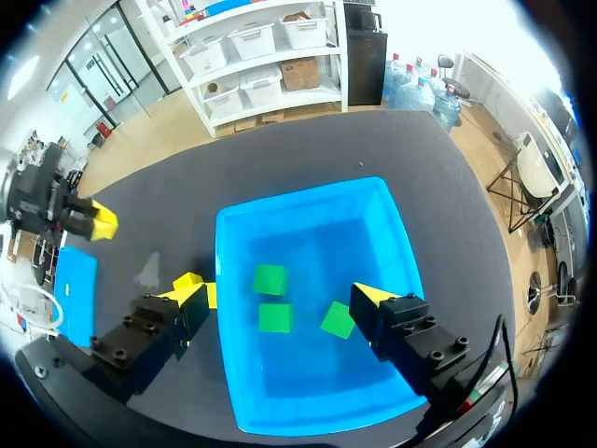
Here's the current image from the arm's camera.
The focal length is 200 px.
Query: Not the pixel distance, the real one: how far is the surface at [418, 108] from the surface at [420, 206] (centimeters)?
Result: ~116.2 cm
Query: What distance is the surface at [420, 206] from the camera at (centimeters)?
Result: ~22.3 cm
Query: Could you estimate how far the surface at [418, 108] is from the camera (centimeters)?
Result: ~90.3 cm
